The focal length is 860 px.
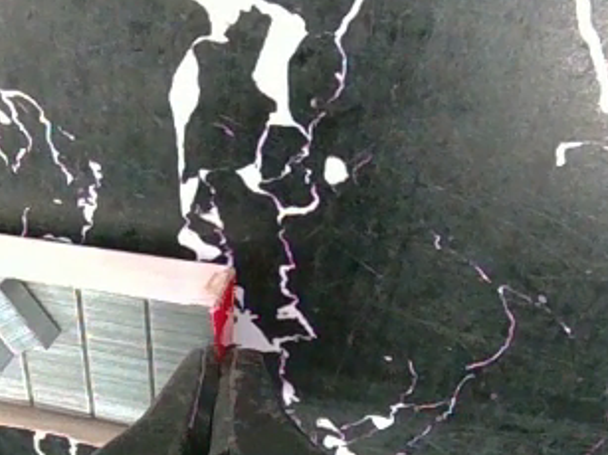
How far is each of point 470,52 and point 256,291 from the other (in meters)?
0.055

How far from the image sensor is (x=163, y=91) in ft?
0.453

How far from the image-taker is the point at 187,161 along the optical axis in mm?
143

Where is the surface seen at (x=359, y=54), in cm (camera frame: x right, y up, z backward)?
(0.8, 2.6, -13.0)

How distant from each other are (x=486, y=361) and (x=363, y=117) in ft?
0.163

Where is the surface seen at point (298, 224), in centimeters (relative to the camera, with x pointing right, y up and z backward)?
(-0.1, 0.0, -14.5)

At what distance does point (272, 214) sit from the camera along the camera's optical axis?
0.145 meters

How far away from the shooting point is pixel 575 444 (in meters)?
0.157

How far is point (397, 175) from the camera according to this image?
0.138m

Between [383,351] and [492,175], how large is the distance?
39mm

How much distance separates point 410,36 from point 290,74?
0.75 inches

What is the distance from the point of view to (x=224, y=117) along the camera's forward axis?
138 millimetres

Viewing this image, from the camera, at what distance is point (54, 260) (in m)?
0.149

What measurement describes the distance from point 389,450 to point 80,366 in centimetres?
6.1

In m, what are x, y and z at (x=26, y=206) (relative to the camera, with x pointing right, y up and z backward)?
(-0.050, 0.004, -0.152)

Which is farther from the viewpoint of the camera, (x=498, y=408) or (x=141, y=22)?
(x=498, y=408)

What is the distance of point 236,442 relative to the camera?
0.320 ft

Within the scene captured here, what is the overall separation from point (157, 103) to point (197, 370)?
0.043 metres

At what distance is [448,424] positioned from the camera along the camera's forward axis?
160 millimetres

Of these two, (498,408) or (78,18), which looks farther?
(498,408)
